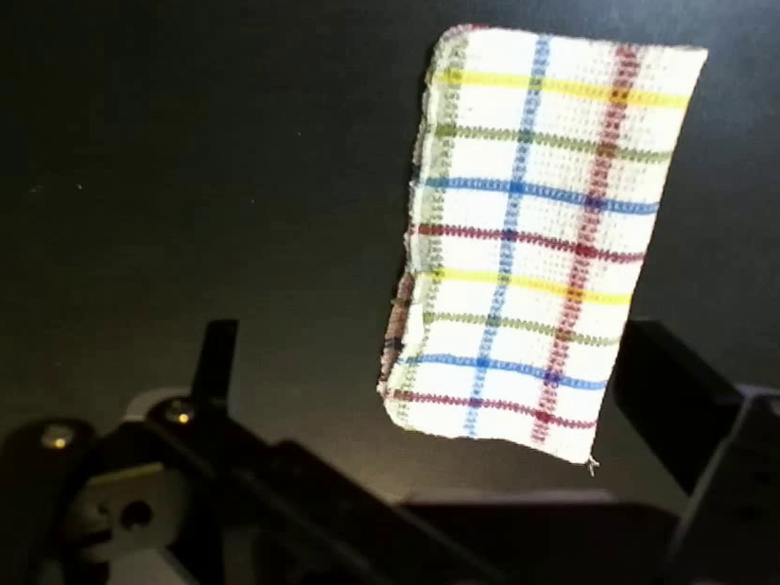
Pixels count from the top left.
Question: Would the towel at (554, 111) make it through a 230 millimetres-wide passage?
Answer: yes

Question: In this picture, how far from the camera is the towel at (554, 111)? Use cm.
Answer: 38.0 centimetres

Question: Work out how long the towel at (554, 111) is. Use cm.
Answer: 24.6 centimetres

